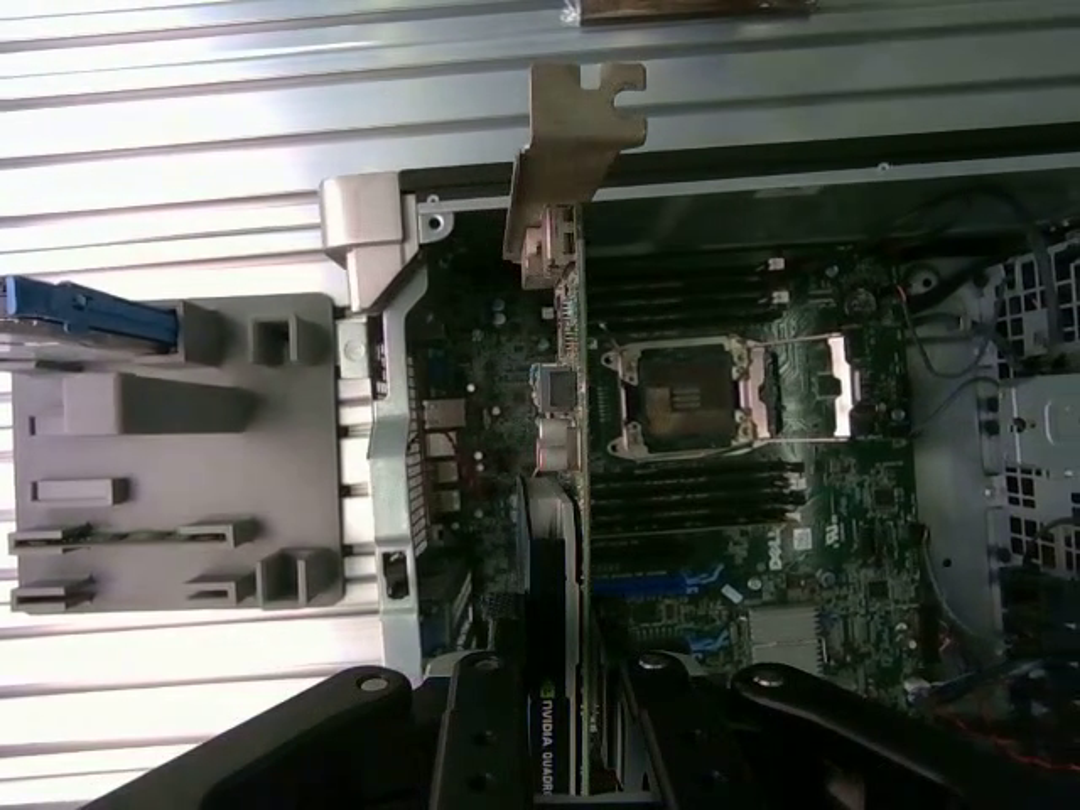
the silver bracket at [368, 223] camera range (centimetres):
27.5
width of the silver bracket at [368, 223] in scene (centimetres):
4.1
